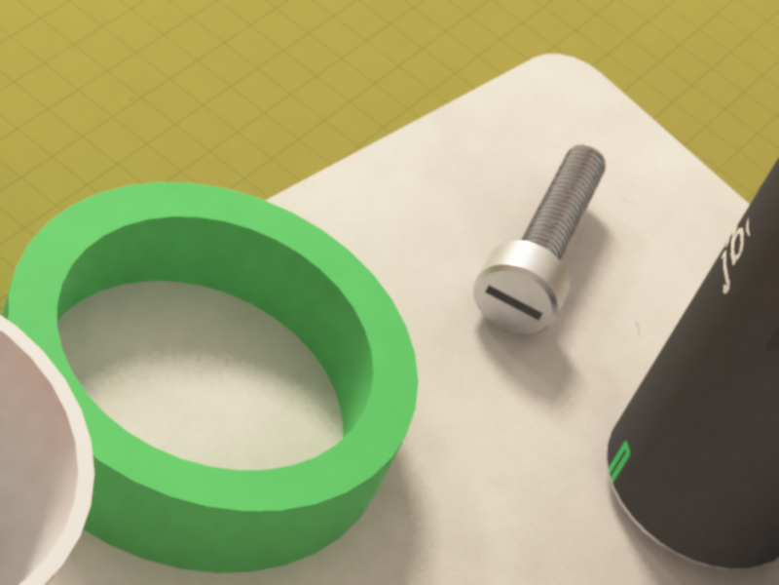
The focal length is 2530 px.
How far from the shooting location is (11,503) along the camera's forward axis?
0.49 m

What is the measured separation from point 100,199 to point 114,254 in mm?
14

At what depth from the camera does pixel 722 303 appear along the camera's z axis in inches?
22.71

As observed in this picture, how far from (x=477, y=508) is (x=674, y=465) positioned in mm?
49

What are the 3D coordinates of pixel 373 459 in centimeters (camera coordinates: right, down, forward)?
(-0.4, 3.8, 57.8)

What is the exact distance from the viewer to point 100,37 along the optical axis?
0.68 metres

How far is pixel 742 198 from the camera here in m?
0.72

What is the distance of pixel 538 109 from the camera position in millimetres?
716

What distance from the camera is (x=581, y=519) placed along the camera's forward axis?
2.032ft

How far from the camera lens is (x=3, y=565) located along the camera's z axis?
495mm

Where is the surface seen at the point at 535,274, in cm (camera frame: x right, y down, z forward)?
(3.7, -0.5, 63.8)

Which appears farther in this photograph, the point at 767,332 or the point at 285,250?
the point at 285,250

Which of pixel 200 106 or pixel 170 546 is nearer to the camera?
pixel 170 546

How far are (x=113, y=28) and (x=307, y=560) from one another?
0.17 meters

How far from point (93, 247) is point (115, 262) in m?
0.02

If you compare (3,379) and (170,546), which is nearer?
(3,379)

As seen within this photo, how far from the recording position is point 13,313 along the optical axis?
573 mm
